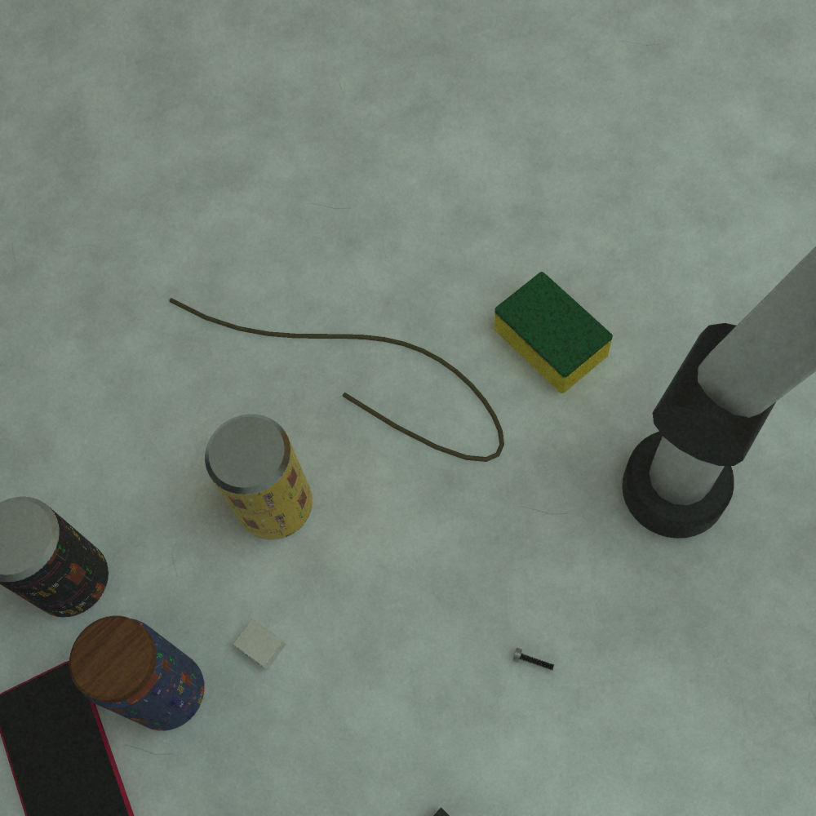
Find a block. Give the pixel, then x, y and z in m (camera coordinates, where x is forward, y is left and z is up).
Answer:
[259,644], at (0.828, 0.119, -0.190)

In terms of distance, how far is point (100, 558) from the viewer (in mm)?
860

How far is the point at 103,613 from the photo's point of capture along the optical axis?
862 mm

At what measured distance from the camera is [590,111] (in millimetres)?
1048

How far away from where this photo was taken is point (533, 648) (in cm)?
82.8

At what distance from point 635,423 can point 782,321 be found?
0.348 metres

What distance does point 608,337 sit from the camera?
2.939ft

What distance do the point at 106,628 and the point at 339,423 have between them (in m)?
0.292

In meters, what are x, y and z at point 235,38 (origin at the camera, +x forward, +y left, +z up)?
(1.119, 0.187, 0.401)

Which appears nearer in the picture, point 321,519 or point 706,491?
point 706,491

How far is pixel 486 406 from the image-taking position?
914 millimetres

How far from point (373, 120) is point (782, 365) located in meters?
0.600

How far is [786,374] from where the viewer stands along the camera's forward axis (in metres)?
0.595

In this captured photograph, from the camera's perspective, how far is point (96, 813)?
2.588ft

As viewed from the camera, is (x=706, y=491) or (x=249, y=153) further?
(x=249, y=153)

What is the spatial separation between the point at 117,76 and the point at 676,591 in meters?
0.780

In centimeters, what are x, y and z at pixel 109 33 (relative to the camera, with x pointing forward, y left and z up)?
(113.3, 32.8, 41.1)
